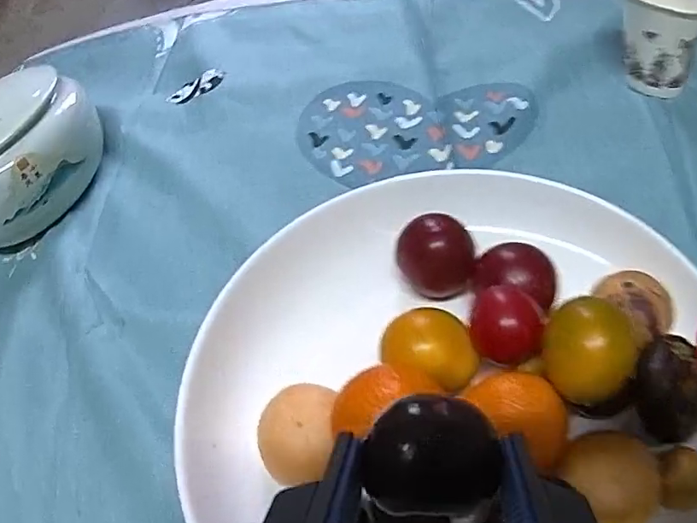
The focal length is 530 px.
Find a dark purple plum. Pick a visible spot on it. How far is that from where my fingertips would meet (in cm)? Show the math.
Where the fingertips would meet: at (426, 448), depth ~ 13.1 cm
Dark purple plum: at (431, 453), depth ~ 11.1 cm
Forward = object depth - fingertip depth = 11.1 - 13.1 = -2.0 cm
Right of the fingertips ~ 0.1 cm
Down from the fingertips ~ -0.4 cm
Distance = sqrt(forward**2 + right**2 + down**2) = sqrt((-2.0)**2 + 0.1**2 + (-0.4)**2) = 2.0 cm
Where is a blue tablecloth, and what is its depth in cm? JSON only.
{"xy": [87, 315], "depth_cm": 25.0}
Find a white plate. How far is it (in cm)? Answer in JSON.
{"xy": [256, 315], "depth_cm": 23.2}
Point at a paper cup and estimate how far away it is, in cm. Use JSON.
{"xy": [659, 38], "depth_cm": 32.7}
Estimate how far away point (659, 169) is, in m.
0.321
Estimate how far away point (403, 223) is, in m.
0.265
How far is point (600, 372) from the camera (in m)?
0.183
